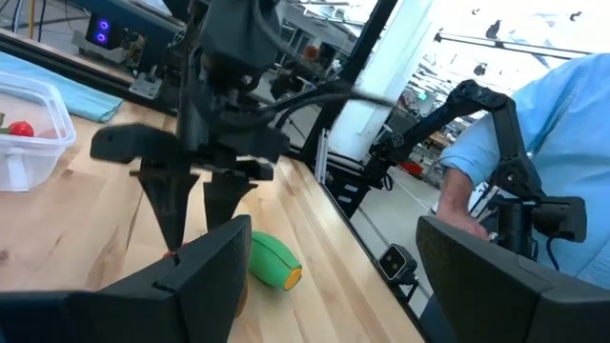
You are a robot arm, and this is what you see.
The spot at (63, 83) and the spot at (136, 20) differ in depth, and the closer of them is the spot at (63, 83).
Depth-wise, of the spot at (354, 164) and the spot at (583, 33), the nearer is the spot at (354, 164).
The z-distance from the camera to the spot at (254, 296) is 337mm.
